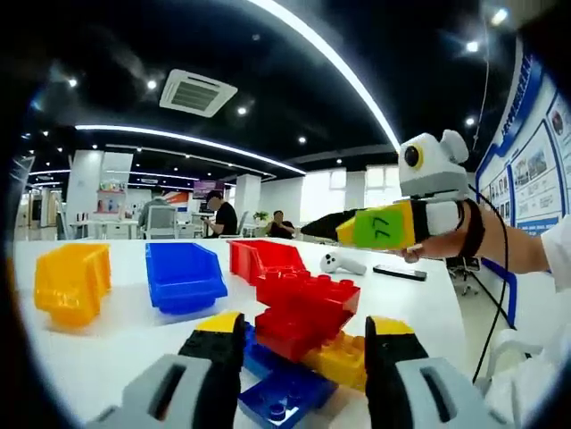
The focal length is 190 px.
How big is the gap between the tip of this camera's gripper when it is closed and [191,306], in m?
0.18

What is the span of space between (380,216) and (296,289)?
0.203 ft

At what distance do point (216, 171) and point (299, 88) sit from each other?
4.56m

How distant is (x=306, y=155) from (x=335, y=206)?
5.353 ft

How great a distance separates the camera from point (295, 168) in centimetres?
536.3

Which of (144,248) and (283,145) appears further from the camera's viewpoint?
(283,145)

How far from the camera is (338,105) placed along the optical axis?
2.49 metres

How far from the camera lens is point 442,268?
0.56 meters

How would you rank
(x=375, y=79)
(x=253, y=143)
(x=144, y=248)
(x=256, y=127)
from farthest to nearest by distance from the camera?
(x=253, y=143)
(x=256, y=127)
(x=375, y=79)
(x=144, y=248)

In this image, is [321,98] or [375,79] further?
[321,98]

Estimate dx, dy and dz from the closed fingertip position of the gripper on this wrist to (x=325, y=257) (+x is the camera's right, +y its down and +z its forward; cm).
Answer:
(7.7, 2.6, 39.5)

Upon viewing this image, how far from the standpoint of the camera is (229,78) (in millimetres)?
1753

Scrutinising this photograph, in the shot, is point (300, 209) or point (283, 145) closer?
point (283, 145)

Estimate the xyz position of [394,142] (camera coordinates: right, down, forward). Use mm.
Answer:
(1805, -1643, 2925)

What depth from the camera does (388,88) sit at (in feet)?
5.88

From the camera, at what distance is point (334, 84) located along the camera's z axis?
77.87 inches

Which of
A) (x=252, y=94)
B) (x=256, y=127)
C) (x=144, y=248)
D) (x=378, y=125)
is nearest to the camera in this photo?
(x=144, y=248)

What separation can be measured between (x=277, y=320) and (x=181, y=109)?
3.04 metres

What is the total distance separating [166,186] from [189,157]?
1.59 meters

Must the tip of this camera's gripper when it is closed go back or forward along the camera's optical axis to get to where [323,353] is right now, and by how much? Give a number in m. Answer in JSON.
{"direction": "back", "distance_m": 0.032}

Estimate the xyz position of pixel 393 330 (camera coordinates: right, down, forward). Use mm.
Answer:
(49, 52, 79)

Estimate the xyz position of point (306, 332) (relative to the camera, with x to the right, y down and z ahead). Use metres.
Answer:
(0.005, 0.057, 0.095)

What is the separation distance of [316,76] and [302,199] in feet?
13.45

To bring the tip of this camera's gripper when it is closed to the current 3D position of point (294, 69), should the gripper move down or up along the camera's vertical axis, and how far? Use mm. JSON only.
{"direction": "up", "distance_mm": 2048}

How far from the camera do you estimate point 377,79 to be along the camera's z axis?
1.66 metres

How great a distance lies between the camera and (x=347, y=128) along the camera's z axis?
3.19 meters

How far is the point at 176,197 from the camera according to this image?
528.4cm
